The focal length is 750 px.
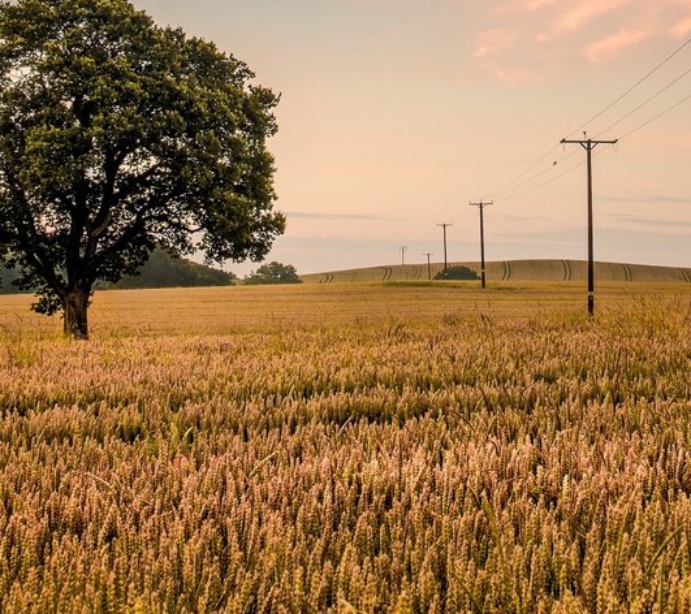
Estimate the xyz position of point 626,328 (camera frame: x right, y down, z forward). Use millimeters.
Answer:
(5022, 389, 13083)

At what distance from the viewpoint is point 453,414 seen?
6.13 m

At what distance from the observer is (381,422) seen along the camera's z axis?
6.30 meters

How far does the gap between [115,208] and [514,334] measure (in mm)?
16268

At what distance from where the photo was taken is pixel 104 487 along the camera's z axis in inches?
168

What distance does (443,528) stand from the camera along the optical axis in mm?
3023

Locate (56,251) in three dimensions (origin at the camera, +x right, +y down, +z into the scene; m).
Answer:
(-9.19, -1.84, 25.33)

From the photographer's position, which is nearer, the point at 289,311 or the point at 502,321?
the point at 502,321

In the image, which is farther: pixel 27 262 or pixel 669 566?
pixel 27 262

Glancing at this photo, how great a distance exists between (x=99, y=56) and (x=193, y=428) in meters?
21.0

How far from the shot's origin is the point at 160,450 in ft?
16.5

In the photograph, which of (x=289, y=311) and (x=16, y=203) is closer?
(x=16, y=203)

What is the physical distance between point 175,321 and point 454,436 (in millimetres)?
30817

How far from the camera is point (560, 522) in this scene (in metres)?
3.26

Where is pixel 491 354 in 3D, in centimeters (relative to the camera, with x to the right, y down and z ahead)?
(195, 62, 993)

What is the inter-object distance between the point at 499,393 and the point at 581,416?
3.87 feet

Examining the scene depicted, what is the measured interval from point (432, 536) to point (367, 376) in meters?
5.42

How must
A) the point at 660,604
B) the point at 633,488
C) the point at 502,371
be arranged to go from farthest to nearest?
the point at 502,371, the point at 633,488, the point at 660,604

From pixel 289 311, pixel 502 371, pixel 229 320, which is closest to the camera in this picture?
pixel 502 371

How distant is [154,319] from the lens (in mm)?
38294

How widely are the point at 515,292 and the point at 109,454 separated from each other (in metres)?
75.1

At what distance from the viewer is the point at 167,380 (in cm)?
846

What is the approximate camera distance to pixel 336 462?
4439 mm
